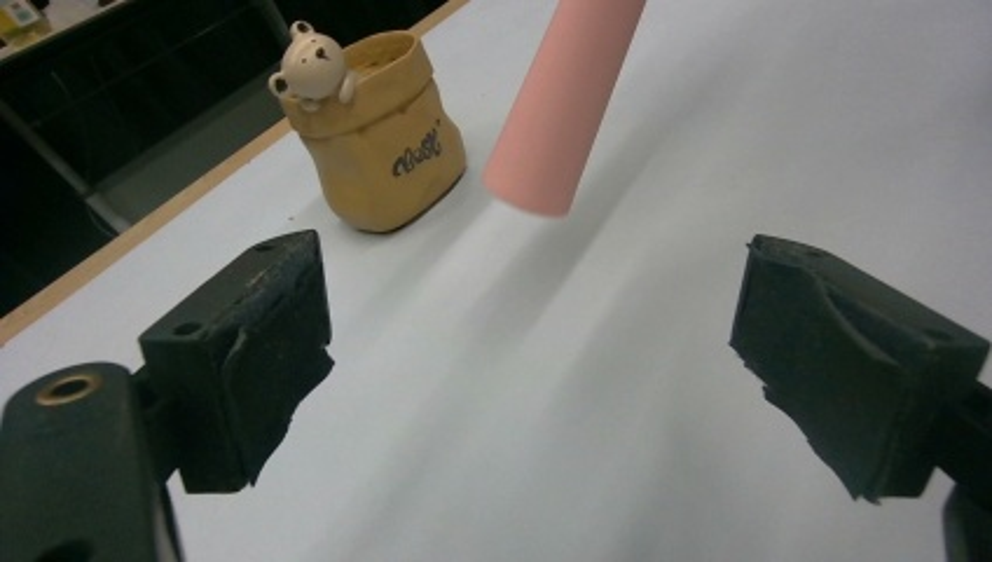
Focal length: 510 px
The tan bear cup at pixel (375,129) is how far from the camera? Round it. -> 0.24 m
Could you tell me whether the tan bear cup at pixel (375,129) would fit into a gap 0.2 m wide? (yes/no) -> Yes
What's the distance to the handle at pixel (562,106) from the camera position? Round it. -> 0.16 m
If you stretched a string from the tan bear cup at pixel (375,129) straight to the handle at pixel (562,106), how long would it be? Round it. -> 0.12 m
